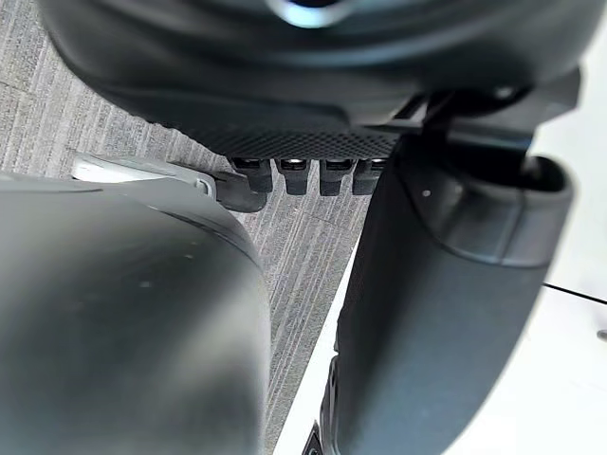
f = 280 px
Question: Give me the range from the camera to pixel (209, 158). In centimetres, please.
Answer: 53.7 cm

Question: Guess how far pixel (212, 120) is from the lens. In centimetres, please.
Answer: 6.0 cm

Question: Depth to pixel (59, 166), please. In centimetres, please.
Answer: 46.5 cm

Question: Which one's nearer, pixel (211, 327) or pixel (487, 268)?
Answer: pixel (487, 268)

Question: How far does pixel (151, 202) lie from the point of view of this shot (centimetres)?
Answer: 10.2 cm

